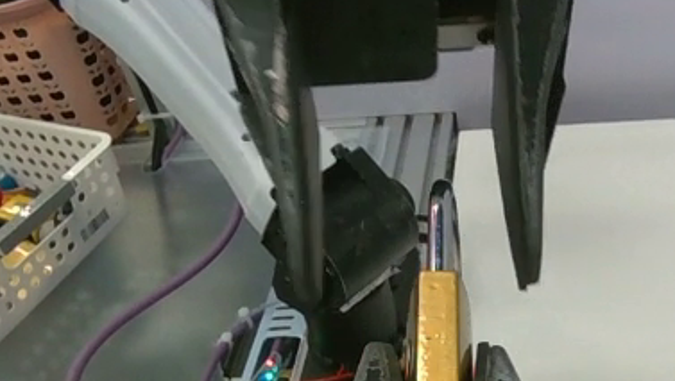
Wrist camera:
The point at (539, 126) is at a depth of 180 mm.
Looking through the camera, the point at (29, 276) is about 654 mm away.
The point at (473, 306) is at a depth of 566 mm.
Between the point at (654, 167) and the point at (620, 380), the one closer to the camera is the point at (620, 380).
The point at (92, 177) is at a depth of 692 mm.
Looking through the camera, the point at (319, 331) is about 516 mm away.
